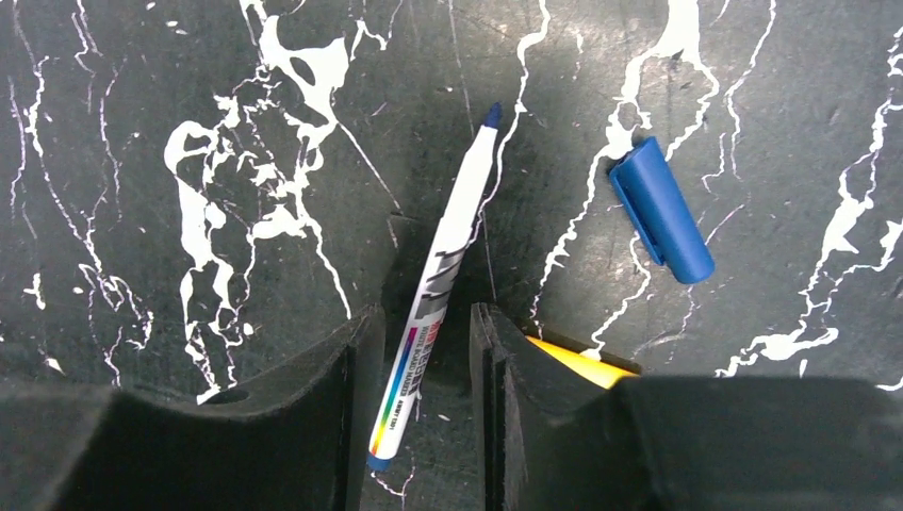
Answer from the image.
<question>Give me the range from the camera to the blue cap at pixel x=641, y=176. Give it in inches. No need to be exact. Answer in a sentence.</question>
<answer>Relative to the camera, the blue cap at pixel x=641, y=176 sits at a depth of 5 inches.</answer>
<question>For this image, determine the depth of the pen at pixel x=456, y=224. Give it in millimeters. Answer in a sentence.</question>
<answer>Seen from the camera, the pen at pixel x=456, y=224 lies at a depth of 137 millimeters.</answer>
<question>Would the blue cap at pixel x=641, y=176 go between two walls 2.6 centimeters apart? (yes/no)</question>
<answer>Yes.</answer>
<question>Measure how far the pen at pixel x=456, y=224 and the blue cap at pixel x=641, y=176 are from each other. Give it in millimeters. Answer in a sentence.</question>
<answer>The distance of the pen at pixel x=456, y=224 from the blue cap at pixel x=641, y=176 is about 52 millimeters.</answer>
